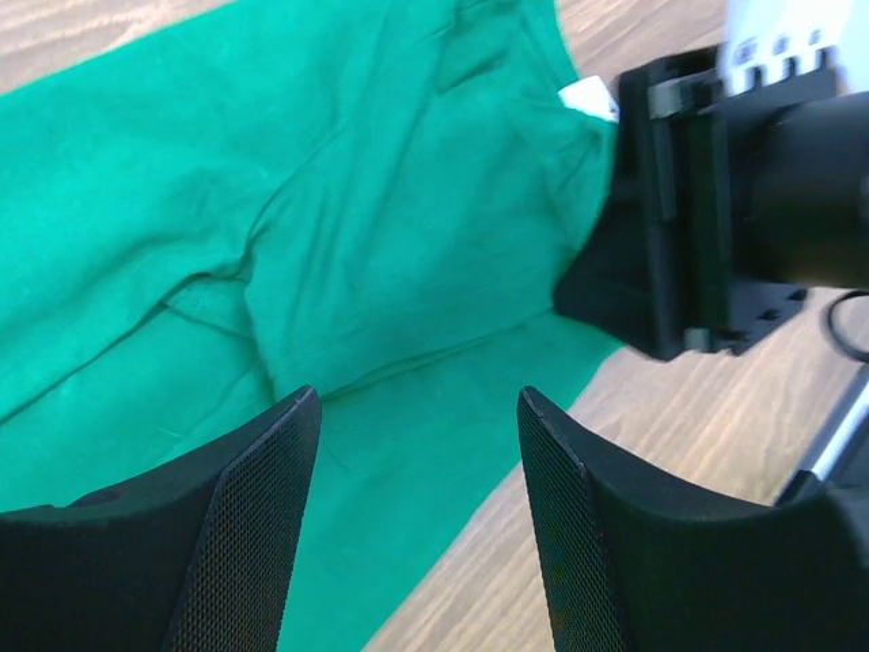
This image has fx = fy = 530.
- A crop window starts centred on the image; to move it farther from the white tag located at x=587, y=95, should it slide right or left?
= left
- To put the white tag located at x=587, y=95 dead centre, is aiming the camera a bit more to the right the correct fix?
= yes
